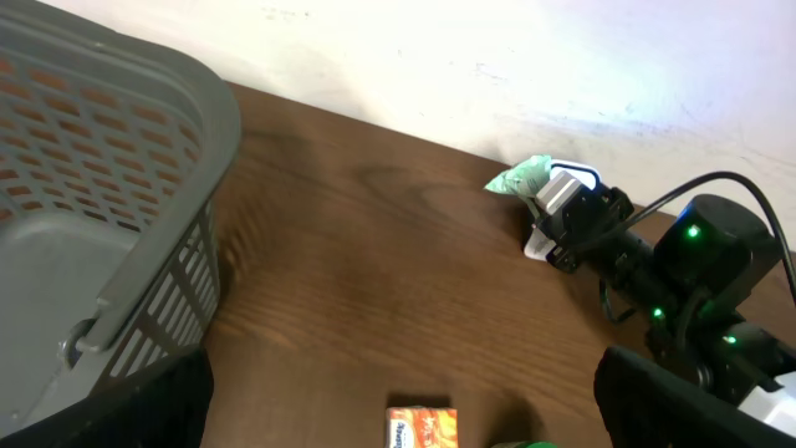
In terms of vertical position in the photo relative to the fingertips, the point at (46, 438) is further down.
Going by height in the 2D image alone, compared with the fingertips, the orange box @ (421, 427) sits lower.
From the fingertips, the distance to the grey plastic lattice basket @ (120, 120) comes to 305 millimeters.
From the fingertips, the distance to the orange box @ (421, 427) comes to 353 millimeters.
